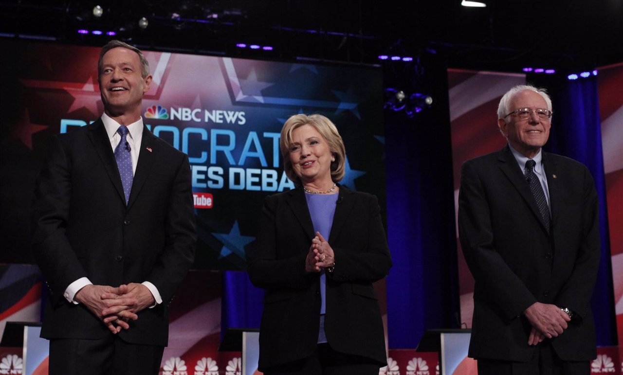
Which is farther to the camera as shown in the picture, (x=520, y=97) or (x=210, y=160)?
(x=210, y=160)

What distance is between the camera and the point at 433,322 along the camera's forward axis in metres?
7.71

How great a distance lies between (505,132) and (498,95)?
15.7 ft

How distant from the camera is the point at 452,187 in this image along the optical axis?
767cm

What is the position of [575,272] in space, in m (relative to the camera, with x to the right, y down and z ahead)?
(1.02, 0.33, 2.77)

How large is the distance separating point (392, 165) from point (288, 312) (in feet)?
18.0

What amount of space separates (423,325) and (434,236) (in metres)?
0.98

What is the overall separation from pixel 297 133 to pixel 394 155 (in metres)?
5.18

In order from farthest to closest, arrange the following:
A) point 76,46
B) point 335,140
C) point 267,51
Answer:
point 267,51 > point 76,46 > point 335,140

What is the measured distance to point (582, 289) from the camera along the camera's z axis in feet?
8.87

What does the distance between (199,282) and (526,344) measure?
4.76 metres

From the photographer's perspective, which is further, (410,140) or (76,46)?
(410,140)

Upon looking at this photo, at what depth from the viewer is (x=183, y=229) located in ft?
8.48

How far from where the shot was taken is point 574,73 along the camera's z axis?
309 inches

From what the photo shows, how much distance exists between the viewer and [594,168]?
302 inches

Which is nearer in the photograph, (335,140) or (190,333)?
(335,140)

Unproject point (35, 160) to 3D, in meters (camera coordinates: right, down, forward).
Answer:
(-2.19, -0.22, 5.66)

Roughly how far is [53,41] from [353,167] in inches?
107

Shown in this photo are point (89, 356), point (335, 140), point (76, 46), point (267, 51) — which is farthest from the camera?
point (267, 51)

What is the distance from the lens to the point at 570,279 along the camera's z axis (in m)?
2.75

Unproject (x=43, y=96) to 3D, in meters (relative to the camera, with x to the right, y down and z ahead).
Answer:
(-2.16, -0.73, 5.75)

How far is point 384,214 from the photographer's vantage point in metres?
6.18

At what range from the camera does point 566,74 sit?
7867 millimetres
